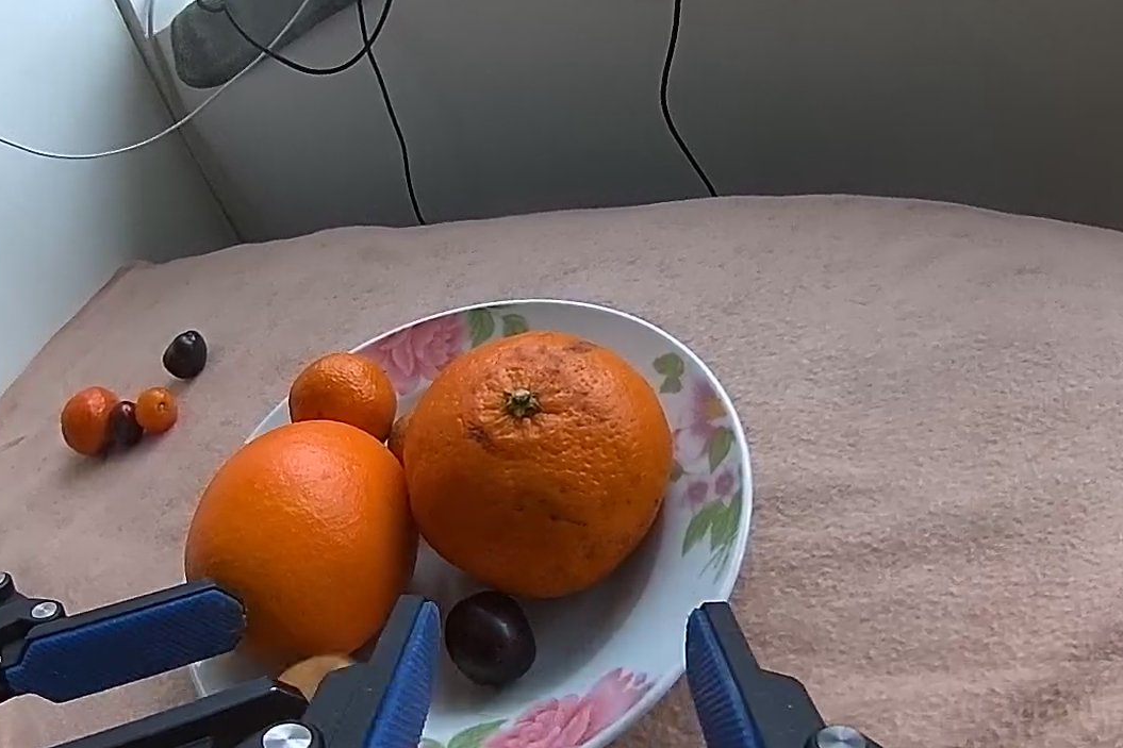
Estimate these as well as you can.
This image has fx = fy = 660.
I'm wondering how far the floral plate located at (713, 460) is from the dark plum located at (490, 637). A rough figure will do. about 8 cm
Quick one: is the dark plum under 5 cm wide? True or false? true
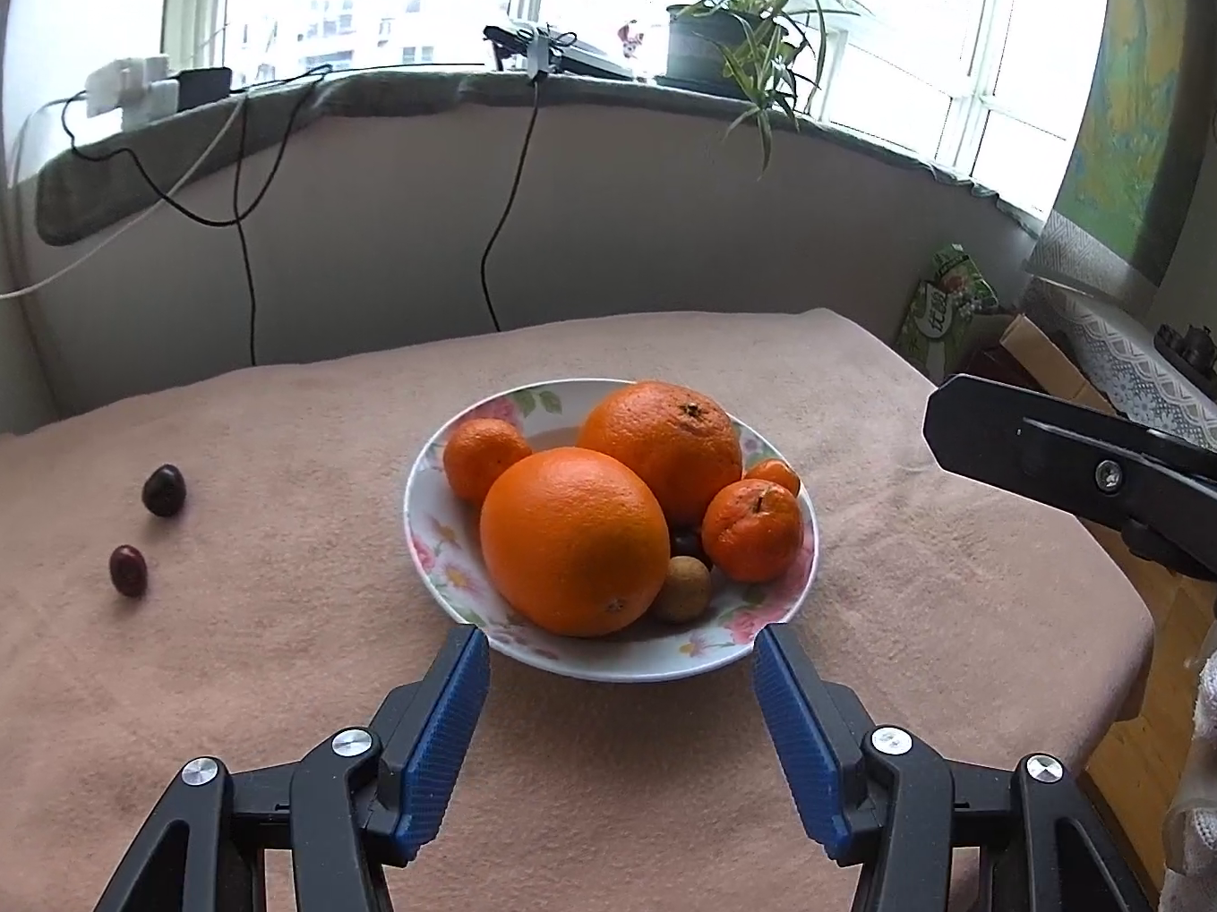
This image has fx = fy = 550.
I'm wondering how far the pink cloth-covered table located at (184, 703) is from the floral bowl located at (435, 524). A rough figure will do. about 14 cm
Quick one: is the large orange under 3 cm wide? True or false? false
